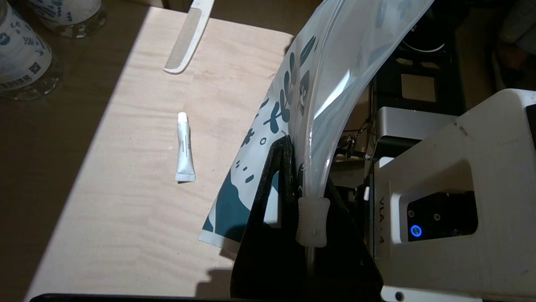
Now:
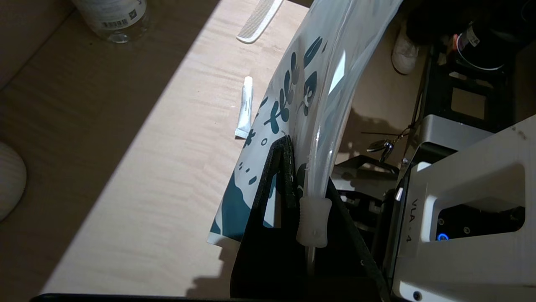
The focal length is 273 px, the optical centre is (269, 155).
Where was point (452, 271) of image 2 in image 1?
[423, 276]
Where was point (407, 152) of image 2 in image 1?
[368, 146]
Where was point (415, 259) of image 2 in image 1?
[390, 262]
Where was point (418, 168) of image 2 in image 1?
[380, 165]
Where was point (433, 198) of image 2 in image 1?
[397, 195]
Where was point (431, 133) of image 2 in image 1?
[386, 126]
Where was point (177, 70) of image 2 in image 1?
[102, 119]
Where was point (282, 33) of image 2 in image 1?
[213, 56]
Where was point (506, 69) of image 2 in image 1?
[447, 48]
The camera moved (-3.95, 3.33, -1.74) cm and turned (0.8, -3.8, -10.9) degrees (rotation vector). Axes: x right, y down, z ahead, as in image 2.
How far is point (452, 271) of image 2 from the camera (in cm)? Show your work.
In image 1: (423, 276)
Lens distortion: small
Without the rotation = (423, 276) rotated by (-0.8, 3.8, 10.9) degrees = (421, 315)
Shift in y = 315 − 271 = 44 px
Pixels from centre = 315 − 155 = 160 px
Depth = (focal length × move down − pixels from centre × move ahead) ÷ shift = (273 × 3.33 − 160 × (-1.74)) ÷ 44 = (909.09 − (-278.4)) ÷ 44 = 1187.49 ÷ 44 = 27.0 cm
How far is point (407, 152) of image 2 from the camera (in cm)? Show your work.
In image 1: (368, 146)
Lens distortion: small
Without the rotation = (368, 146) rotated by (-0.8, 3.8, 10.9) degrees = (388, 171)
Shift in x = 388 − 407 = -19 px
Pixels from centre = 388 − 269 = 119 px
Depth = (focal length × move right − pixels from centre × move ahead) ÷ shift = (273 × (-3.95) − 119 × (-1.74)) ÷ (-19) = (-1078.35 − (-207.06)) ÷ (-19) = -871.29 ÷ (-19) = 45.9 cm
